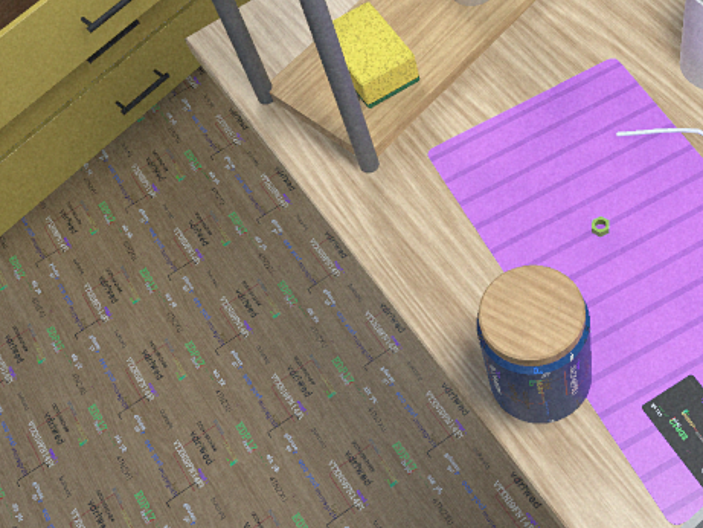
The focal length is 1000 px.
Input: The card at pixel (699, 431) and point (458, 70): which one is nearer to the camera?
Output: The card at pixel (699, 431).
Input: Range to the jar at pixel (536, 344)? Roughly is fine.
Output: 74 cm.
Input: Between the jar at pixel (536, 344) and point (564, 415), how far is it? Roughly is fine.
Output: 12 cm.
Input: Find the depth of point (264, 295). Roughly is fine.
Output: 180 cm.
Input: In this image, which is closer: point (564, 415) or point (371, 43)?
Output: Point (564, 415).
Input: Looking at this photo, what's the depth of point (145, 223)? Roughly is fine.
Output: 194 cm.
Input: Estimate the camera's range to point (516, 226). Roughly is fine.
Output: 94 cm.
